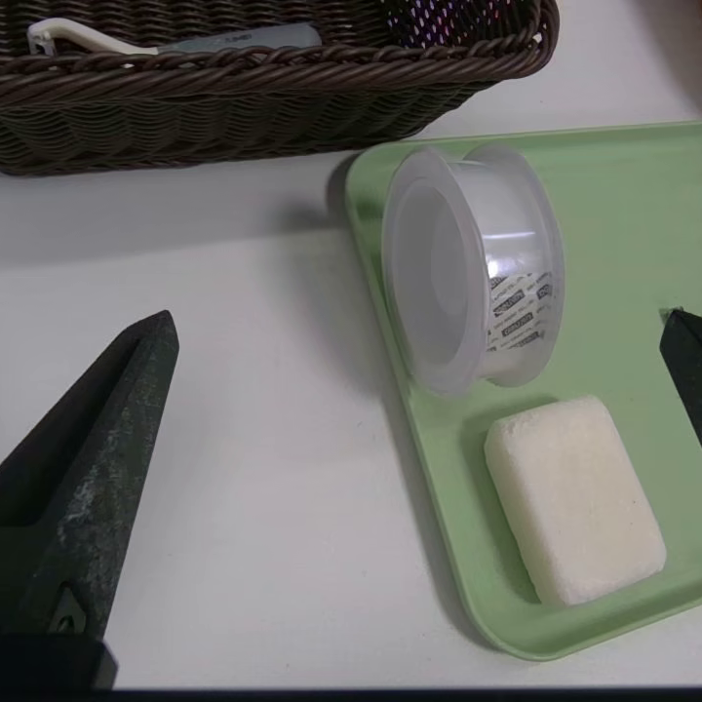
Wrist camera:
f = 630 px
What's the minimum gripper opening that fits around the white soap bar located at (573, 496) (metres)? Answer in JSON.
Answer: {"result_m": 0.063}
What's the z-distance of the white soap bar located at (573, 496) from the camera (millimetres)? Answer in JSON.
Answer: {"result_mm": 276}
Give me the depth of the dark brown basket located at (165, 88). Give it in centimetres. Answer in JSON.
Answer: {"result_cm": 23.0}
